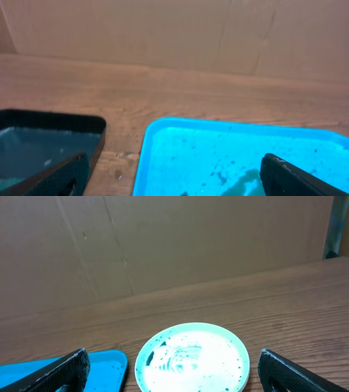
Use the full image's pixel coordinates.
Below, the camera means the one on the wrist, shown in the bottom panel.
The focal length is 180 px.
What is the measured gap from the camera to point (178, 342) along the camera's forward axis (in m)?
0.36

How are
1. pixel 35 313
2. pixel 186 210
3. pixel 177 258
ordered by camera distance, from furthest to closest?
pixel 35 313 → pixel 177 258 → pixel 186 210

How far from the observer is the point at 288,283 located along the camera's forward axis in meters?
0.50

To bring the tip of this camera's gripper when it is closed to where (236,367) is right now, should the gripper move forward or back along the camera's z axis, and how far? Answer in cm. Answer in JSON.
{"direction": "forward", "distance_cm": 18.7}

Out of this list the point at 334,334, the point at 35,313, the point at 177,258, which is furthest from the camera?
the point at 35,313

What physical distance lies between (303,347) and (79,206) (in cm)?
65.2

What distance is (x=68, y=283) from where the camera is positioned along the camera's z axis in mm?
633

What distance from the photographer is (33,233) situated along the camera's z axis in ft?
1.83

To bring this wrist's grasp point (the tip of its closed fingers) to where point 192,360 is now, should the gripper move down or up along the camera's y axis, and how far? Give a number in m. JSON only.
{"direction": "down", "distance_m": 0.084}

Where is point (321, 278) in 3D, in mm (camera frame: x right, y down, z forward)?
(411, -41, 483)

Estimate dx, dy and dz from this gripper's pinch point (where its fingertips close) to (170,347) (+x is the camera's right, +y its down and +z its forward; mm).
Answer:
(-6, 72, 253)

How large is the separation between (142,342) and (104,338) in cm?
11.3

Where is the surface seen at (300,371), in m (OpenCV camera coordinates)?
(0.049, 0.030, 0.067)

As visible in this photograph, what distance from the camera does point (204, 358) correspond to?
311mm

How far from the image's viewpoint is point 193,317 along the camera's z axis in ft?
1.47

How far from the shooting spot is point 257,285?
0.52m

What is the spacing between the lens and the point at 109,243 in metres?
0.57

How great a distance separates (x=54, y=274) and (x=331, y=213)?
0.92 metres

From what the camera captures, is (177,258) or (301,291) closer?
(301,291)

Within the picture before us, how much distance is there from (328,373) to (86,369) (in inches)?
12.58

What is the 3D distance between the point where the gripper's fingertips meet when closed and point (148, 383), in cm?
22.1

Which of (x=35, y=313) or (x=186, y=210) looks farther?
(x=35, y=313)

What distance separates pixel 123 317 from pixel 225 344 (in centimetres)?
31.2

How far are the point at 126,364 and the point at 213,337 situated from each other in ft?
0.57

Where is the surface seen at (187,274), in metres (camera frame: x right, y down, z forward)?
(0.052, -0.067, 0.615)

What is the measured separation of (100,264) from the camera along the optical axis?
23.69 inches
